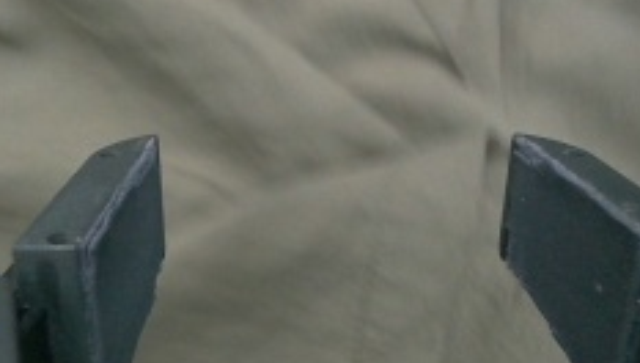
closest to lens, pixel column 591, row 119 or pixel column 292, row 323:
Pixel column 292, row 323.
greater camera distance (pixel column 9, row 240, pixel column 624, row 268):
Pixel column 9, row 240.
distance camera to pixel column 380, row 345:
0.174 m.
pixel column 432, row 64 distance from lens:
0.206 m.
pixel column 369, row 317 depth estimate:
0.176 m.
